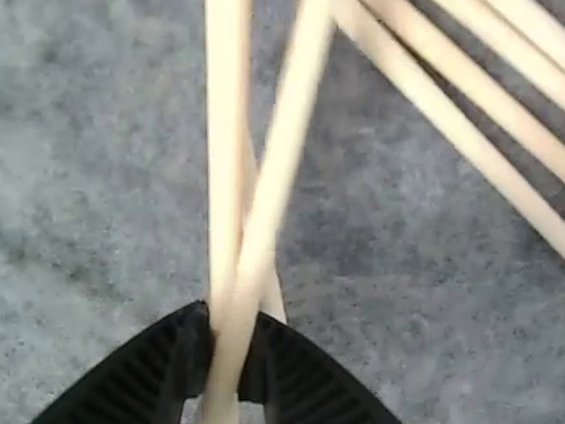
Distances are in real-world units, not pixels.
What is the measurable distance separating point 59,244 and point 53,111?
0.119 ft

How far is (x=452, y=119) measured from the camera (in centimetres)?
14.6

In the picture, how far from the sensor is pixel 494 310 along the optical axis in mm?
170

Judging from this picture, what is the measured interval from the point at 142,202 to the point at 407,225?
6.9 cm

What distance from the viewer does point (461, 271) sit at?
0.164 metres

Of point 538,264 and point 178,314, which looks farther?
point 538,264

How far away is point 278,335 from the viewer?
121mm

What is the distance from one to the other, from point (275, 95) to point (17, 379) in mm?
114

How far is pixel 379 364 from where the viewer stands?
17.6 centimetres

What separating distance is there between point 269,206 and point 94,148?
0.056m

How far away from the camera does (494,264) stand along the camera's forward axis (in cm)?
16.4

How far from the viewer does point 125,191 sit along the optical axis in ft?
0.497

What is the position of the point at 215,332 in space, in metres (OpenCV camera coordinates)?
(-0.014, 0.025, 0.124)

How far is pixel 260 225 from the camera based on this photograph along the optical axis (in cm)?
11.6

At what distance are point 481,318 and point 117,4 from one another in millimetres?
125

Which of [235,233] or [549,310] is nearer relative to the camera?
[235,233]

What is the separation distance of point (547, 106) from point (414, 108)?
0.032m

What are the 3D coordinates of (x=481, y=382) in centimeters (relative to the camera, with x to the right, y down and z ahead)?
(5.9, 5.1, 18.0)

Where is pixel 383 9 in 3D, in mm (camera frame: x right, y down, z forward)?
(23, -45, 137)

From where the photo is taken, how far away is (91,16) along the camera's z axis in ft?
0.441
